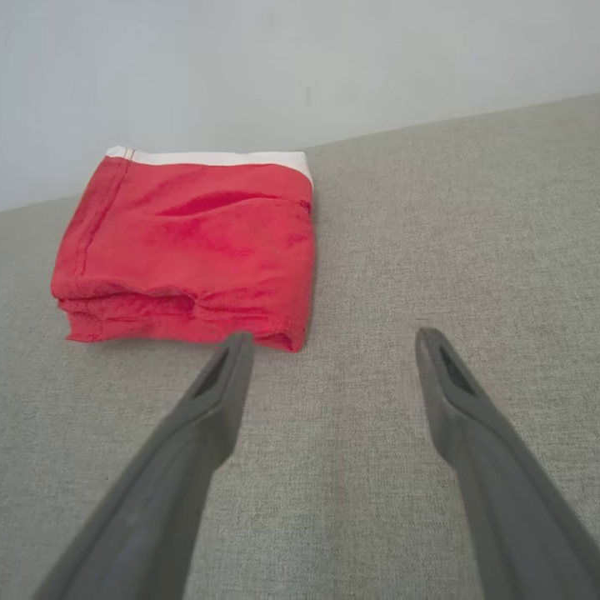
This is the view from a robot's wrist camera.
the garment at (187, 257)_width: 166 mm.
